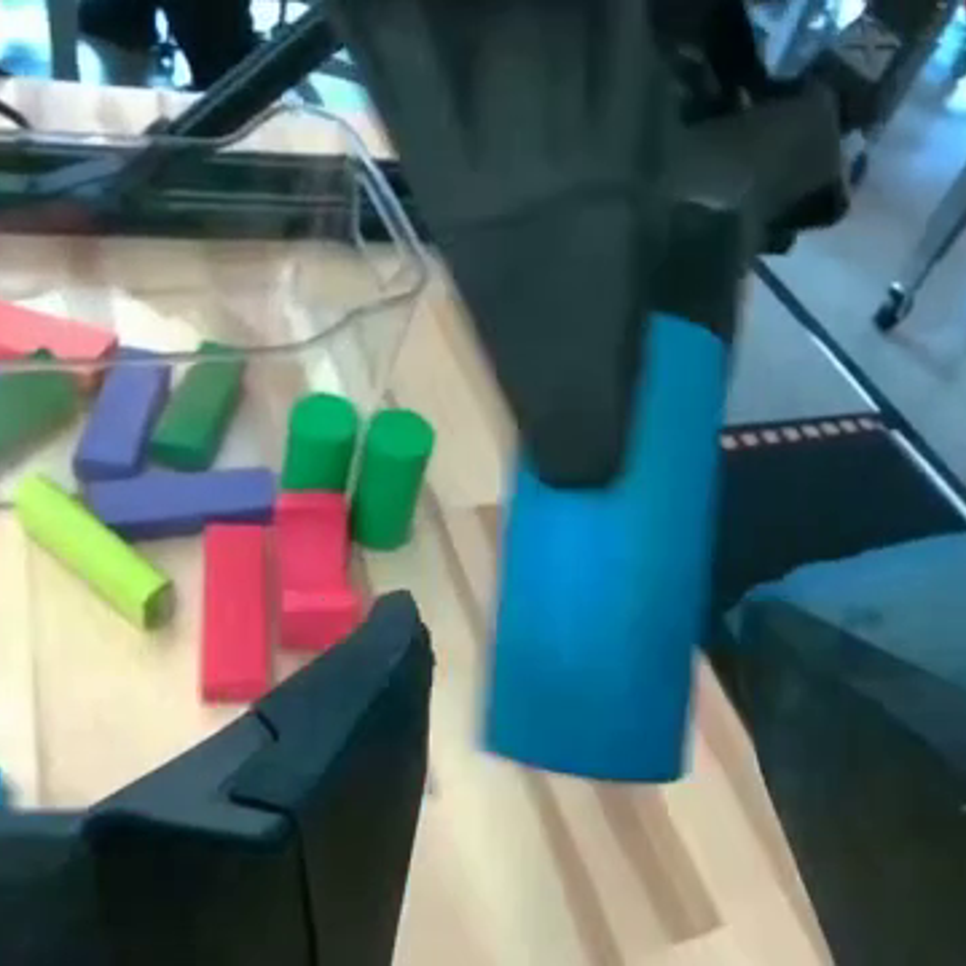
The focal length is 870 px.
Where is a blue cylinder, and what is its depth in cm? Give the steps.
Pixel: (607, 548)
Endpoints: (508, 532), (708, 556)
Size in the image = sqrt((708 - 508)**2 + (556 - 532)**2) = 201 px
Actual size ~ 2.7 cm
Distance from the camera = focal length * actual size / size in the image = 870 * 2.7 / 201 = 11.7 cm
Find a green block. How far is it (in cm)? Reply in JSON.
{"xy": [202, 406], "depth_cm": 36.7}
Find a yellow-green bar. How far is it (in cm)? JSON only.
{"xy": [57, 521], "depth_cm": 33.5}
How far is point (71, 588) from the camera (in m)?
0.341
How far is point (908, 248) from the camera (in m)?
2.696
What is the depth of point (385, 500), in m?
0.371
